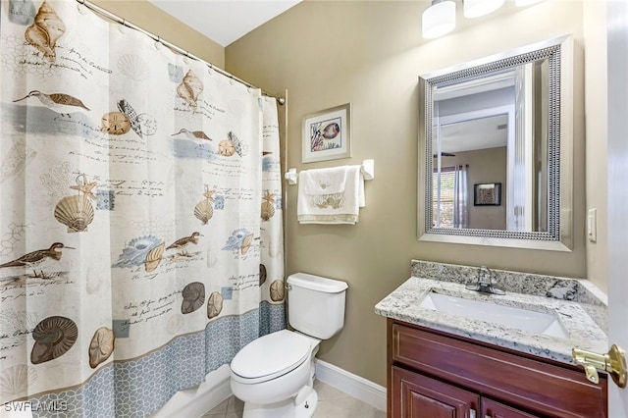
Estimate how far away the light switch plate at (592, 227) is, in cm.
94.6
